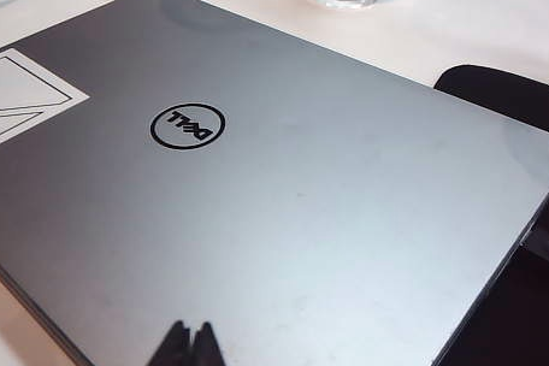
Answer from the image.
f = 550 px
- How much more forward travel do the fingers need to be level with the laptop seen at <252, 208>? In inches, please. Reply in plain English.
- 4.9 inches ahead.
